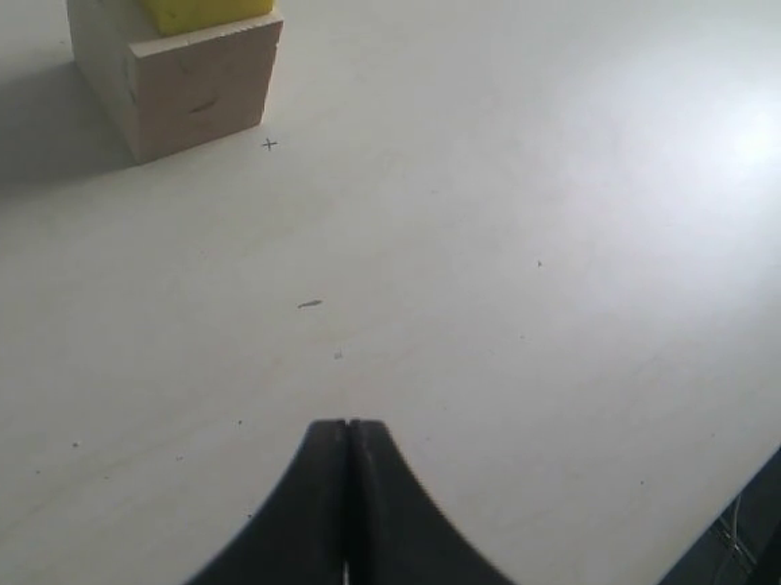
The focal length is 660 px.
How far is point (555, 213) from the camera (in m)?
0.426
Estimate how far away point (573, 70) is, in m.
0.493
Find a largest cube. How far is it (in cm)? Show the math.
Location: (201, 88)
Opposite edges: (87, 81), (269, 81)
Apparent size = 269 - 87 = 182 px
Actual size: about 10.1 cm
Distance = focal length * actual size / apparent size = 660 * 10.1 / 182 = 36.6 cm
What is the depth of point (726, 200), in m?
0.472
